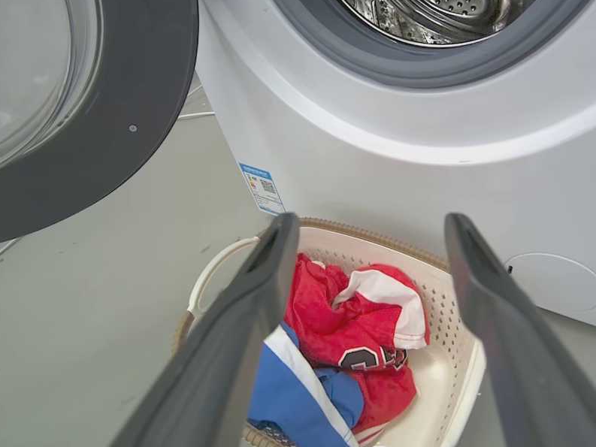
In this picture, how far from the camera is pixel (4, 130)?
About 373 millimetres.
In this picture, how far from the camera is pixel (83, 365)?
About 625 millimetres.
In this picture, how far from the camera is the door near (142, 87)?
About 405 millimetres.
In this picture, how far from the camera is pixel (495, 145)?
About 336 millimetres.
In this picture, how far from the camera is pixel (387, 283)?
About 443 millimetres.
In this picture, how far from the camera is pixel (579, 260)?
About 356 millimetres.
